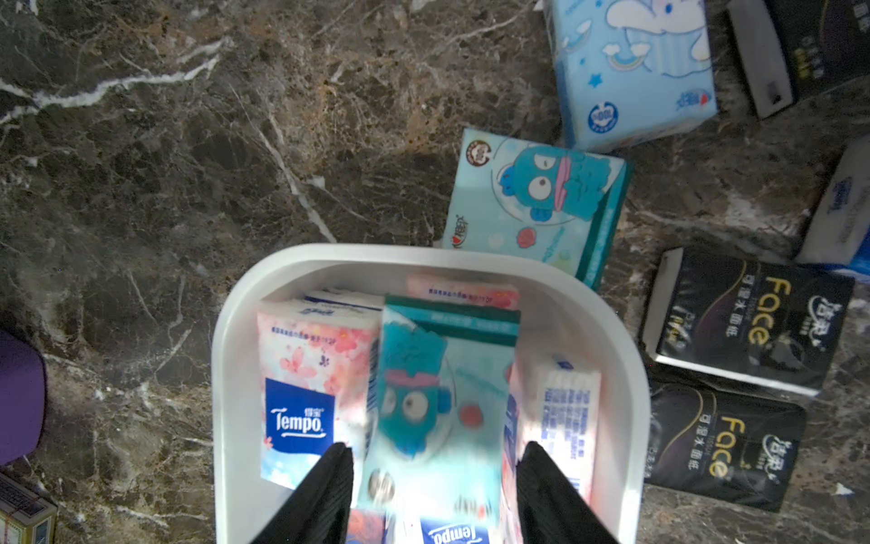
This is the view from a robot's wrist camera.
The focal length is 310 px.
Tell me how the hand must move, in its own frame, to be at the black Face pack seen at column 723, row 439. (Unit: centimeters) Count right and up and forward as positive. [13.0, -3.3, 3.0]
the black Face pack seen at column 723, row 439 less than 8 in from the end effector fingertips yes
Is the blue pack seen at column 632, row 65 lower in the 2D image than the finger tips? no
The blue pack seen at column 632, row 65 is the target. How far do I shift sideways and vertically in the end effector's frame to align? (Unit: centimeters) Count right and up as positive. [8.0, 10.5]
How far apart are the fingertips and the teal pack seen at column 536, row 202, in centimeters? 9.9
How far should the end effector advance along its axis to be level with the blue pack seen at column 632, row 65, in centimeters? 8.2
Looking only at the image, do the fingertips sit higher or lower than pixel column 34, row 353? lower
